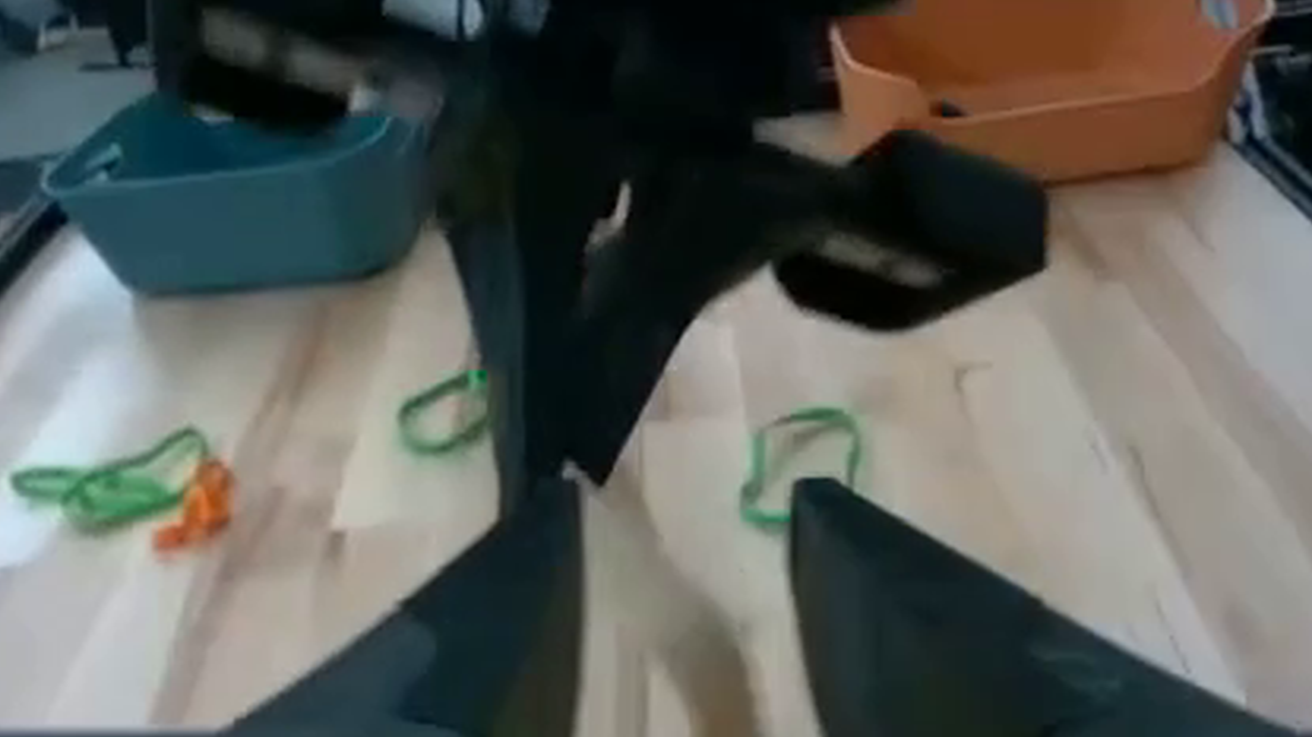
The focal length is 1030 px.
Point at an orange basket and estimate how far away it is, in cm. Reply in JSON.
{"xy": [1054, 61], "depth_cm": 61.9}
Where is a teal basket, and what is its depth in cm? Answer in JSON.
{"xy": [219, 207], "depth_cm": 54.4}
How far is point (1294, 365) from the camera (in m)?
0.40
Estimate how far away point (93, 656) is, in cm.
38.7
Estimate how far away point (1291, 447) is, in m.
0.37
